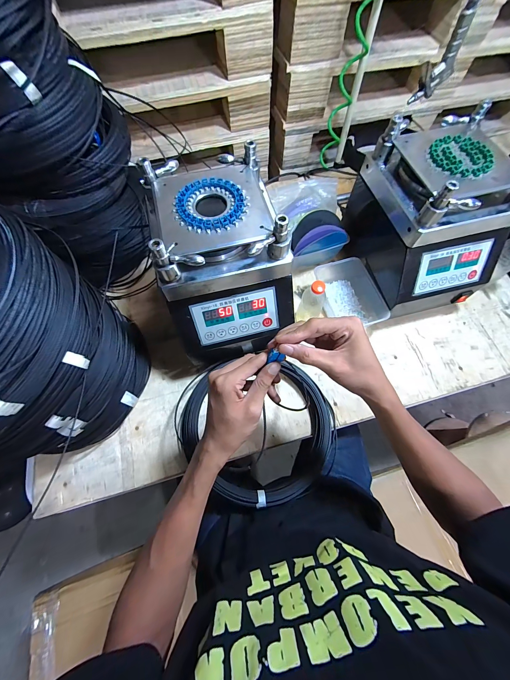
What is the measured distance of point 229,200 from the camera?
405mm

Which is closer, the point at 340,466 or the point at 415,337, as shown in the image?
the point at 340,466

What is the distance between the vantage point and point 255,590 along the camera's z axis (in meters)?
0.274

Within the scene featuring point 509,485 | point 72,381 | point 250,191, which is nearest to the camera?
point 72,381

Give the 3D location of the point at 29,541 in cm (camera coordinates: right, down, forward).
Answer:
(-103.5, 92.3, 116.2)

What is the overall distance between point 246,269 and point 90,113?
1.366ft

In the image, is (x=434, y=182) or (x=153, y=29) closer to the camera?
(x=434, y=182)

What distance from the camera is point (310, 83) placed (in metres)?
0.711

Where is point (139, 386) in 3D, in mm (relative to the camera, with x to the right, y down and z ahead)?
(-242, 98, 530)

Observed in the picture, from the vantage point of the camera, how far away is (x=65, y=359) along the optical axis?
32.6 cm

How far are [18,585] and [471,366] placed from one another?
1.911 m

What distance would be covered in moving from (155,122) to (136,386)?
2.265 ft

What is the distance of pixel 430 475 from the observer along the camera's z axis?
0.319 m

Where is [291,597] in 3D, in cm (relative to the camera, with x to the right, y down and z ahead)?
(3.6, 25.5, 25.1)

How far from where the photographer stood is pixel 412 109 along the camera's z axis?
0.847 meters

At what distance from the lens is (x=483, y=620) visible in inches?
7.56

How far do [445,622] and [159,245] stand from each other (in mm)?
455

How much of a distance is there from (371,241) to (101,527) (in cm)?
152.1

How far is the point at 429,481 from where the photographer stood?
325 mm

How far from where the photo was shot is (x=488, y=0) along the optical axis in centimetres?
69.9

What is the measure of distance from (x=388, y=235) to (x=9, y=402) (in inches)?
27.35

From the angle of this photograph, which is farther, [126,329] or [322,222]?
[322,222]

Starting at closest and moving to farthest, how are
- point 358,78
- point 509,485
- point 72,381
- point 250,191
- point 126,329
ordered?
point 72,381
point 250,191
point 126,329
point 509,485
point 358,78
